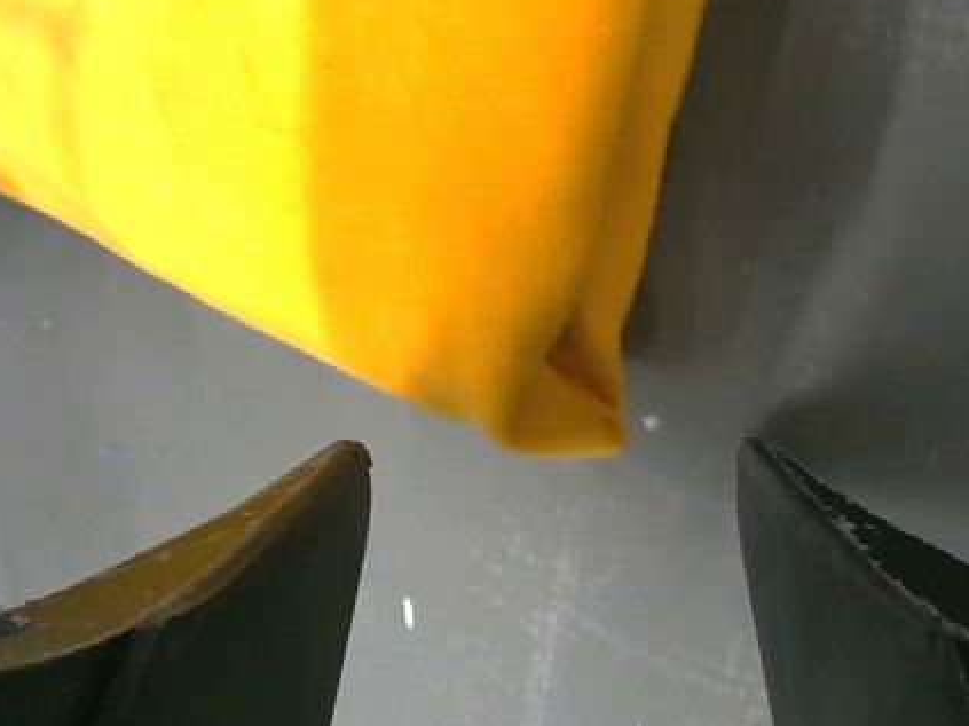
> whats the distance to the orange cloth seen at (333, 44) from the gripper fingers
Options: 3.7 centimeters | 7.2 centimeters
7.2 centimeters
